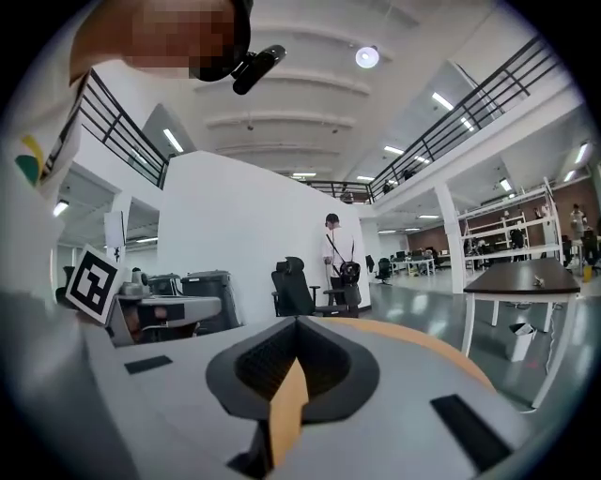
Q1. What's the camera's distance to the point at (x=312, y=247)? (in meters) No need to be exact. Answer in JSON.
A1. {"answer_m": 2.64}

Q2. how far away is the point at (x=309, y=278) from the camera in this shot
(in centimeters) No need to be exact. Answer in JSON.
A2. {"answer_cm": 253}

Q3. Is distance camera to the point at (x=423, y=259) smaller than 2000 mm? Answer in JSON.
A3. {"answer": false}

